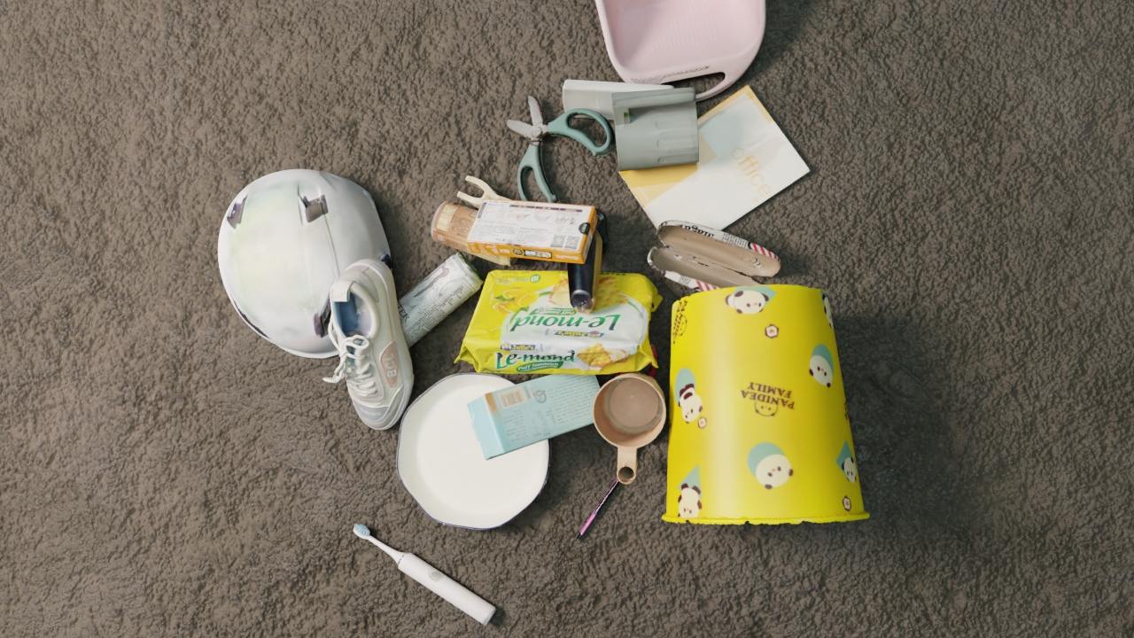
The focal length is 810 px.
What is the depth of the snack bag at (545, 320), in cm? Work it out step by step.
Edge pixels: (455, 358), (657, 363)
True span ≈ 25.4 cm
Apparent span = √((657 - 455)² + (363 - 358)²) = 202 px
Distance = focal length × true span / apparent span = 810 × 25.4 / 202 = 101.9 cm
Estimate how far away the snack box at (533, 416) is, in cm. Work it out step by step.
Edge pixels: (474, 431), (599, 389)
True span ≈ 16.4 cm
Apparent span = √((599 - 474)² + (431 - 389)²) = 132 px
Distance = focal length × true span / apparent span = 810 × 16.4 / 132 = 100.6 cm
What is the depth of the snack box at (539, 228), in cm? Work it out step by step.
Edge pixels: (472, 224), (592, 235)
True span ≈ 15.2 cm
Apparent span = √((592 - 472)² + (235 - 224)²) = 121 px
Distance = focal length × true span / apparent span = 810 × 15.2 / 121 = 101.8 cm
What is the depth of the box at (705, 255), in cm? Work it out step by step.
Edge pixels: (656, 232), (777, 273)
True span ≈ 16.2 cm
Apparent span = √((777 - 656)² + (273 - 232)²) = 128 px
Distance = focal length × true span / apparent span = 810 × 16.2 / 128 = 102.5 cm
